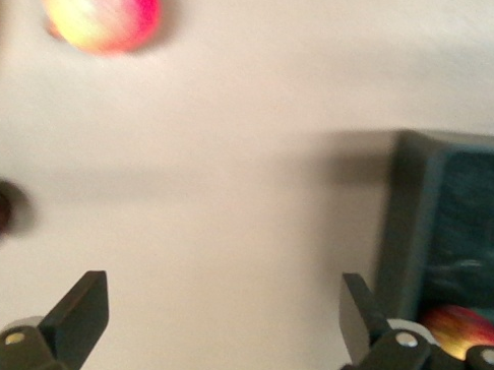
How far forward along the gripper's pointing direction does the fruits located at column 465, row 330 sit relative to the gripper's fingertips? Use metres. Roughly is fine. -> 0.15 meters
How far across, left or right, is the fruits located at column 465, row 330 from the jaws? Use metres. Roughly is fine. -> right: 0.19 meters
